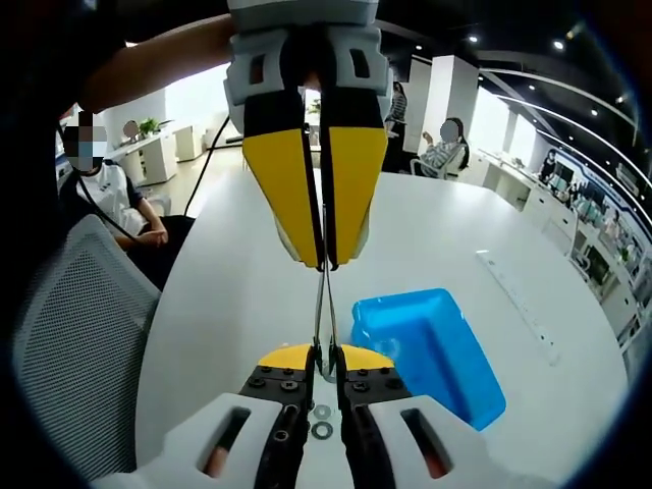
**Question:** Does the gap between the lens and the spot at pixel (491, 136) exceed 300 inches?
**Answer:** No

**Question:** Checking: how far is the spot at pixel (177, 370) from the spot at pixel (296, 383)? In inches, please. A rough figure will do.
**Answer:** Approx. 8 inches

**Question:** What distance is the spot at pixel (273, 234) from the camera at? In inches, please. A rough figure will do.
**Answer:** Approx. 15 inches

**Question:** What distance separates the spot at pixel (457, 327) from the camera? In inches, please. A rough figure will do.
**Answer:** Approx. 8 inches

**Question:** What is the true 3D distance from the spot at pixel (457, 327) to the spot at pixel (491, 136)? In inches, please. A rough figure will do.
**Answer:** Approx. 212 inches

